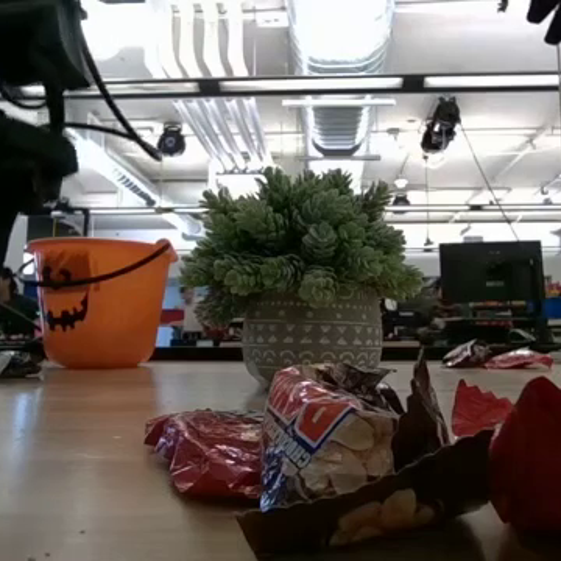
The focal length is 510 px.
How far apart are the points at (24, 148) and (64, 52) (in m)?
0.095
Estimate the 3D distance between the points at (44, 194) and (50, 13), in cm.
14.3
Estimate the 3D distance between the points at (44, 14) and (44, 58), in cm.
2.9
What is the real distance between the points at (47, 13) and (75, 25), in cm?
3.9
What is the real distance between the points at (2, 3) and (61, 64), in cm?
5.5
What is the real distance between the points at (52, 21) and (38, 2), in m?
0.019
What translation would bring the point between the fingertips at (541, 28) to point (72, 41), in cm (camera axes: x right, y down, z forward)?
-35.4, 1.6, -1.5
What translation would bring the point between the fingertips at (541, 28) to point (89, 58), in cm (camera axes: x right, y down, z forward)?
-35.4, 1.6, 1.5
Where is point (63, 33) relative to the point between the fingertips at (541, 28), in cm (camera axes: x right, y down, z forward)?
-35.4, 1.8, -2.9
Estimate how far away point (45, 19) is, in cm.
35.7
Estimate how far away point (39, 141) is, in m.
0.333
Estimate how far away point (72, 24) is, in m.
0.383
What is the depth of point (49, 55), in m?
0.367
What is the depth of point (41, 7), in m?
0.358
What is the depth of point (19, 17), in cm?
35.7
